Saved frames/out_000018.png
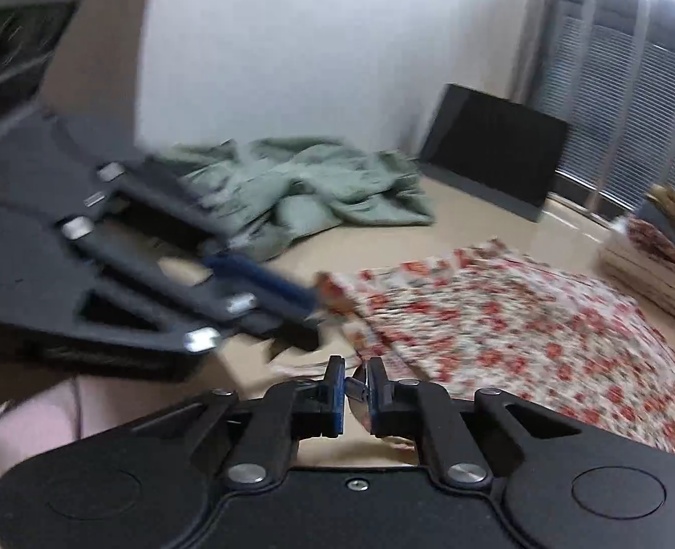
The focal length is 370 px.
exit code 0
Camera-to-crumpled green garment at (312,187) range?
0.364 metres
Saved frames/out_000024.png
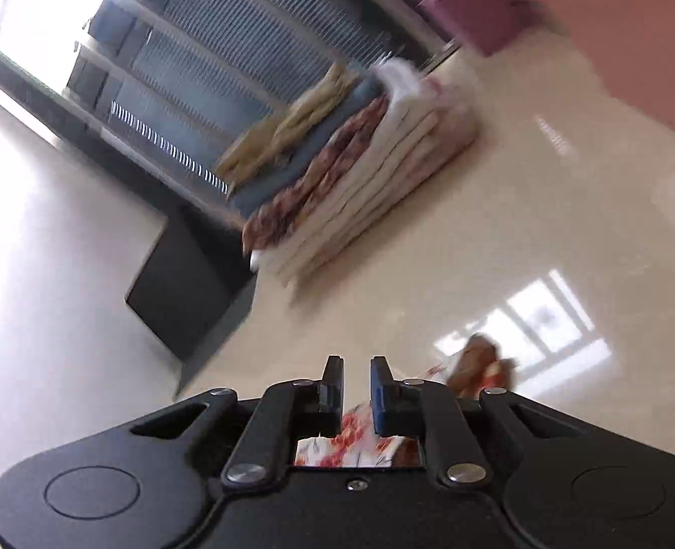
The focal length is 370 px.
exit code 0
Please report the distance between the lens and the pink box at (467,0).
0.329 metres
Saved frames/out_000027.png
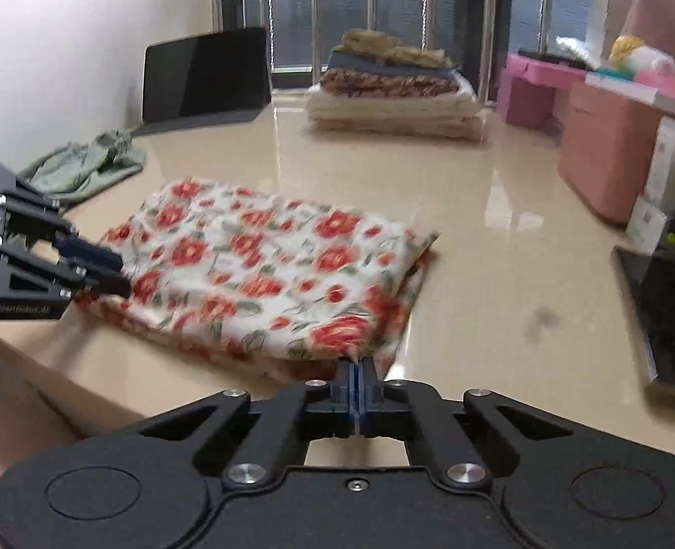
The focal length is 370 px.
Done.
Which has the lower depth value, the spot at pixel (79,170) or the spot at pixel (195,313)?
The spot at pixel (195,313)
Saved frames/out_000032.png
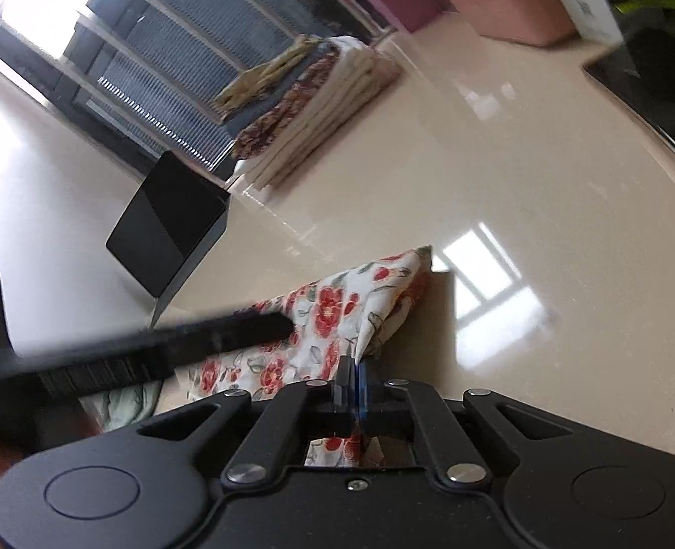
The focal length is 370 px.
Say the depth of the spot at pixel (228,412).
0.077 metres
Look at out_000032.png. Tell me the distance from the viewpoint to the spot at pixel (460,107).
0.256 metres
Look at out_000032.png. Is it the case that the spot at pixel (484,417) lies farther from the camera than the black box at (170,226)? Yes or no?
No
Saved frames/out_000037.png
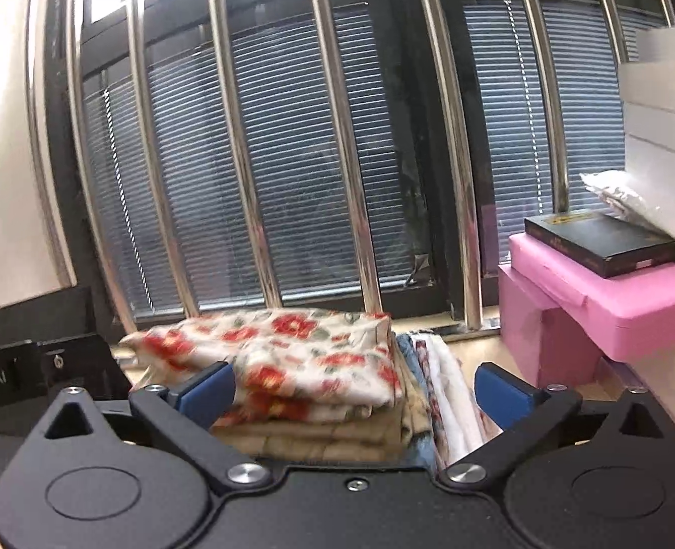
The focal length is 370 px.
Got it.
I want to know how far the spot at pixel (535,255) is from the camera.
0.336 metres
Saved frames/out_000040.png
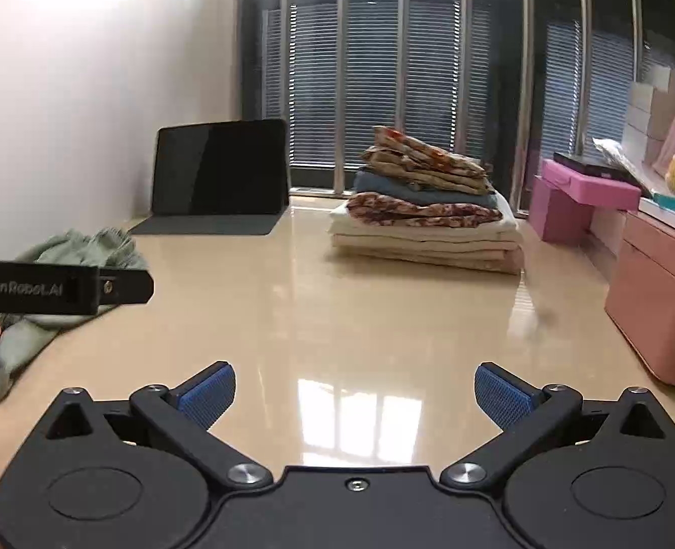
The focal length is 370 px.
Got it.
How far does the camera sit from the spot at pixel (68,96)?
0.480 metres
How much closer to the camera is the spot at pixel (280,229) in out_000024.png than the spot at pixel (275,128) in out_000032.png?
0.103 metres
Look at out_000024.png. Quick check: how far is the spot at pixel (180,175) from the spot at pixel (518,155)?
0.675 metres
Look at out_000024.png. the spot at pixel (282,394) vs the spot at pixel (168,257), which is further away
The spot at pixel (168,257)
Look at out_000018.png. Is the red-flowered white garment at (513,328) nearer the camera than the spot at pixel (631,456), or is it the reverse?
The spot at pixel (631,456)
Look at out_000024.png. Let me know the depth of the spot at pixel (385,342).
0.239 metres
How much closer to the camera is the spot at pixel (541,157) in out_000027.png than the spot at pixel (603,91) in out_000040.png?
0.118 metres
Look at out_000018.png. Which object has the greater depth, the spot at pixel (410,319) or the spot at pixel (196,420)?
The spot at pixel (410,319)
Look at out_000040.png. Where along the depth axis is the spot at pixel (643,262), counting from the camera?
0.291 metres
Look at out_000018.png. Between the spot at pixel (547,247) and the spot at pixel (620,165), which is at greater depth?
The spot at pixel (620,165)
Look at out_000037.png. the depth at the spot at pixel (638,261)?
0.233 metres
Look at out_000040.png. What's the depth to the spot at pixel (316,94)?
0.786 metres
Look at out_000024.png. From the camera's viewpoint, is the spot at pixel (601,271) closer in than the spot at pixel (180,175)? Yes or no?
Yes
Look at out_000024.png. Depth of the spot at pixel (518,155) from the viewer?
0.230 metres
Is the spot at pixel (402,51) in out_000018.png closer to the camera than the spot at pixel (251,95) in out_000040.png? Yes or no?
Yes
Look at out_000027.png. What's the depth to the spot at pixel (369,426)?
0.091 metres
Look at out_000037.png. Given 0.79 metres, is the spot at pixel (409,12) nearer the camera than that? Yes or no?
Yes
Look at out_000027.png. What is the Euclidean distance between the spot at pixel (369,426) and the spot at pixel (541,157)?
0.497 metres
